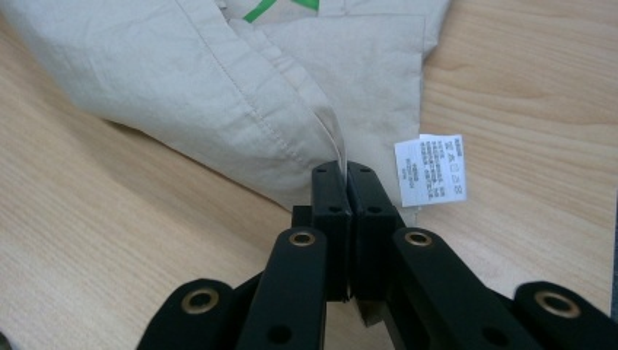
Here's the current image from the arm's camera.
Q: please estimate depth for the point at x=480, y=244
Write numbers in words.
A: fourteen centimetres
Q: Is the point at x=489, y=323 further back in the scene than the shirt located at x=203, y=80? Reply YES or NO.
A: NO
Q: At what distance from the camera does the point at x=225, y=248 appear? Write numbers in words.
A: fourteen centimetres
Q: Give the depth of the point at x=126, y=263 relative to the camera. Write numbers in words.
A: fourteen centimetres
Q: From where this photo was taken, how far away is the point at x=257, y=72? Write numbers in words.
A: thirteen centimetres
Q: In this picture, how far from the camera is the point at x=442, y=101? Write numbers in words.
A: nineteen centimetres
